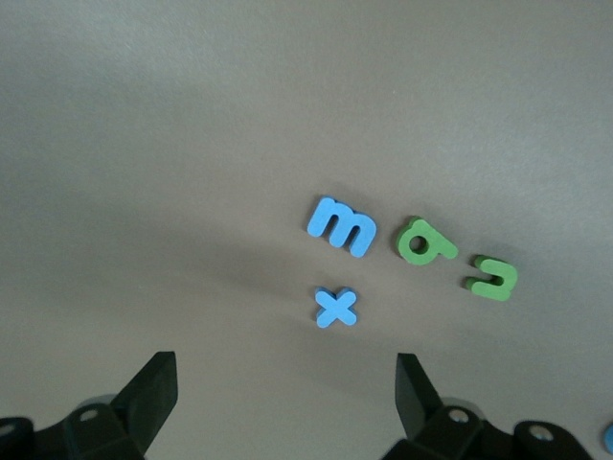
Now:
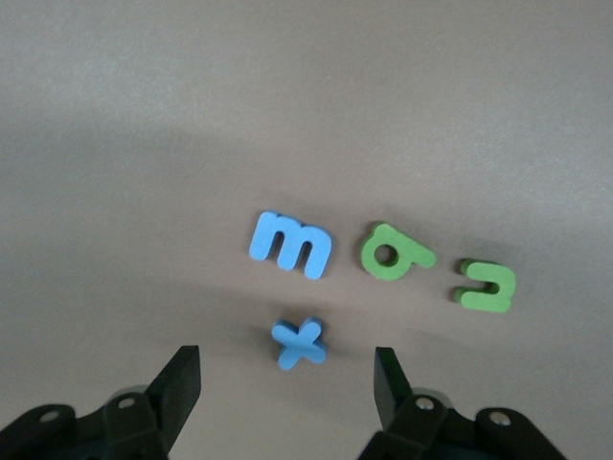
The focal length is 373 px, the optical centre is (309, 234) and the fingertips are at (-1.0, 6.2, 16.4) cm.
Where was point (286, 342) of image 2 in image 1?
[326, 305]
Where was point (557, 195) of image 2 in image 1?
[561, 212]
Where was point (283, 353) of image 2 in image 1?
[321, 313]
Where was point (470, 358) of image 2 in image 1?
[470, 335]
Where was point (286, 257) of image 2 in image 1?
[338, 237]
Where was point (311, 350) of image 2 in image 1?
[345, 314]
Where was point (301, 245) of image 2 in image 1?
[351, 228]
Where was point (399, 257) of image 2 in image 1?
[429, 247]
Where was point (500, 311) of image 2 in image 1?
[500, 300]
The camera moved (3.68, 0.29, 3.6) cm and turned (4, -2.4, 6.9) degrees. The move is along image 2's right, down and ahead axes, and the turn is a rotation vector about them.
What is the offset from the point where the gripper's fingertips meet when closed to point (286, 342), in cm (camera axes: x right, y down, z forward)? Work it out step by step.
Match in image 1: (326, 305)
Lens distortion: small
With the camera's turn undone = (326, 305) rotated by (-4, 2.4, -6.9) degrees = (352, 329)
Parallax in x = 352 - 286 = 66 px
Pixels from centre = 352 - 309 = 43 px
Depth = (focal length * move right - pixels from centre * move ahead) / parallax = (373 * 3.68 - 43 * 3.6) / 66 = (1372.64 - 154.8) / 66 = 1217.84 / 66 = 18.5 cm
Right of the camera = (x - centre x) * depth / focal length = (286 - 309) * 18.5 / 373 = -1.1 cm
Down from the camera = (y - centre y) * depth / focal length = (342 - 234) * 18.5 / 373 = 5.4 cm
Offset = (right, down, depth) - fingertips = (-1.1, 5.4, 18.5) - (-1.0, 6.2, 16.4) = (-0.1, -0.8, 2.1) cm
If I closed now, would that point be between the fingertips? no
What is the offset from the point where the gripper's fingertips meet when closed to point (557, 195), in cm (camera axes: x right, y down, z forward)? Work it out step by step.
Match in image 1: (561, 212)
Lens distortion: small
With the camera's turn undone = (561, 212) rotated by (-4, 2.4, -6.9) degrees = (580, 206)
Parallax in x = 580 - 557 = 23 px
Pixels from centre = 580 - 309 = 271 px
Depth = (focal length * move right - pixels from centre * move ahead) / parallax = (373 * 3.68 - 271 * 3.6) / 23 = (1372.64 - 975.6) / 23 = 397.04 / 23 = 17.3 cm
Right of the camera = (x - centre x) * depth / focal length = (557 - 309) * 17.3 / 373 = 11.5 cm
Down from the camera = (y - centre y) * depth / focal length = (195 - 234) * 17.3 / 373 = -1.8 cm
Offset = (right, down, depth) - fingertips = (11.5, -1.8, 17.3) - (-1.0, 6.2, 16.4) = (12.5, -8.0, 0.9) cm
If I closed now, would that point be between the fingertips? no
